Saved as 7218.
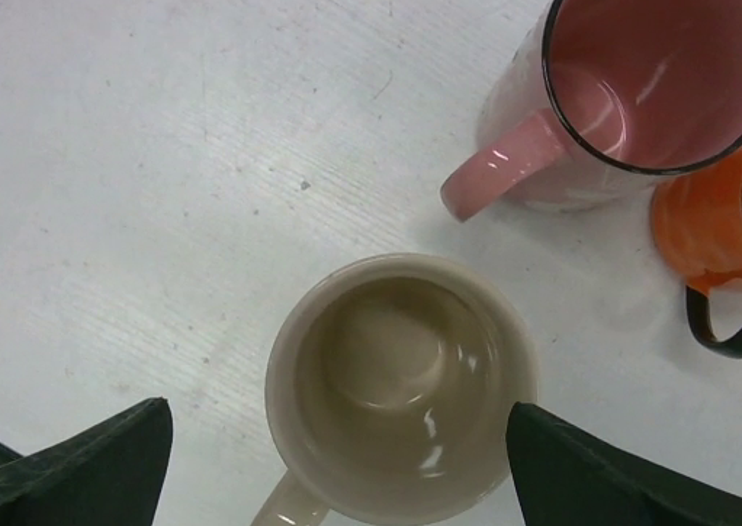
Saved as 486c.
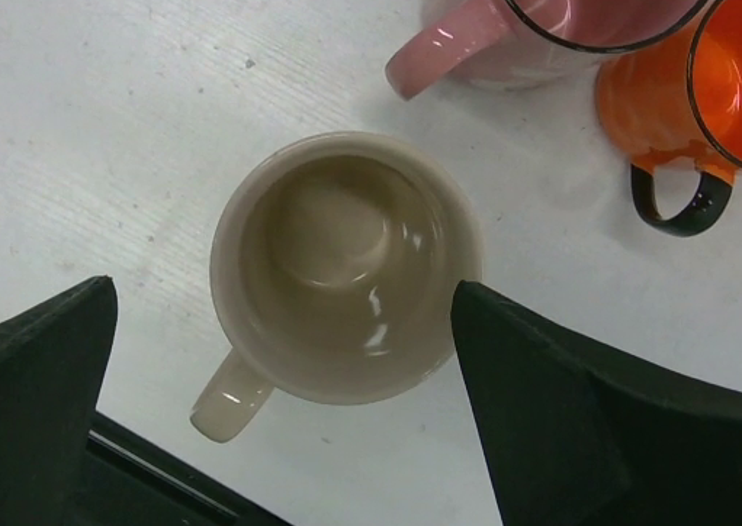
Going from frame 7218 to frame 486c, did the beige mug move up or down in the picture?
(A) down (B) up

B

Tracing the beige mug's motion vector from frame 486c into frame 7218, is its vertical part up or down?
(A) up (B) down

B

